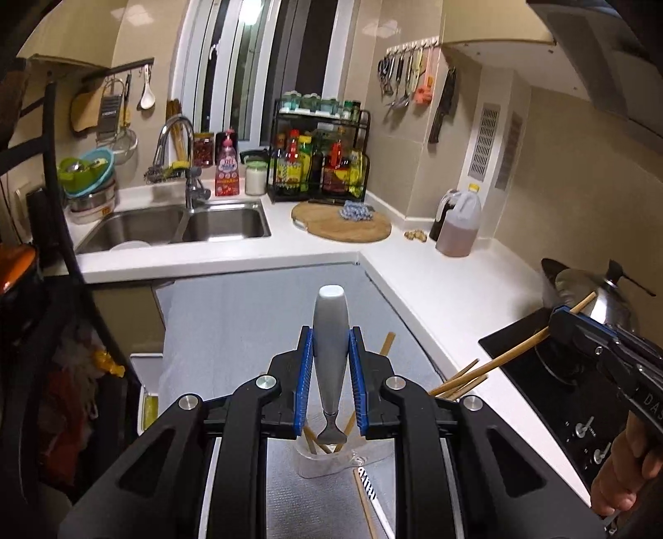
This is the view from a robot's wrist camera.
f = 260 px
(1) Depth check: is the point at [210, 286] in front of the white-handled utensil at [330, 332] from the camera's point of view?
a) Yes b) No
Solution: b
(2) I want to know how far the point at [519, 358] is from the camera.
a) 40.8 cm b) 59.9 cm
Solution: a
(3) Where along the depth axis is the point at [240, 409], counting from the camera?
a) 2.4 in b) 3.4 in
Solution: a
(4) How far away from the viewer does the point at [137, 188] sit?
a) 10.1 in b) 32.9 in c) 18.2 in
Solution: b
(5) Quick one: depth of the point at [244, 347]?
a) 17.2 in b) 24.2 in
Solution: a
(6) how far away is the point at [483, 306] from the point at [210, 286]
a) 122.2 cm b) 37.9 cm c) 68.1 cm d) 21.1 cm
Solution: c
